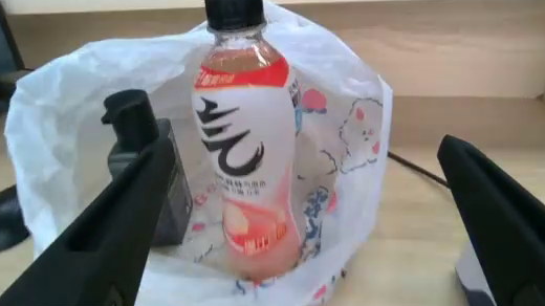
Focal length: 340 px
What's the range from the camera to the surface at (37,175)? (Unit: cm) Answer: Estimated at 26.9 centimeters.
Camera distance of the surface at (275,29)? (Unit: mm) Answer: The camera is 324 millimeters from the surface at (275,29).
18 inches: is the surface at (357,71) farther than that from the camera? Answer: no
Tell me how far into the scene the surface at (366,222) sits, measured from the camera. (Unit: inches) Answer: It's roughly 10.7 inches from the lens.
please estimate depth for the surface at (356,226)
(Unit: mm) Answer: About 275 millimeters.
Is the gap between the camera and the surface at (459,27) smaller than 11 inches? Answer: no
